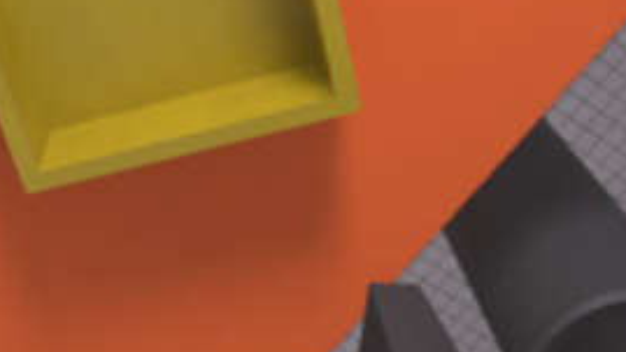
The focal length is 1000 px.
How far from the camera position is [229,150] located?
430 mm

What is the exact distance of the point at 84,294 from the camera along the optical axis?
0.453m

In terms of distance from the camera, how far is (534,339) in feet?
1.556

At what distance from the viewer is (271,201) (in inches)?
17.46

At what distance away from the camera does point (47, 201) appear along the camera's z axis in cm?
43.0

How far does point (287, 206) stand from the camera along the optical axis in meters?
0.446

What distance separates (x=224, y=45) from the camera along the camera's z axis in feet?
1.333

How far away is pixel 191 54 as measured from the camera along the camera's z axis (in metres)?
0.406
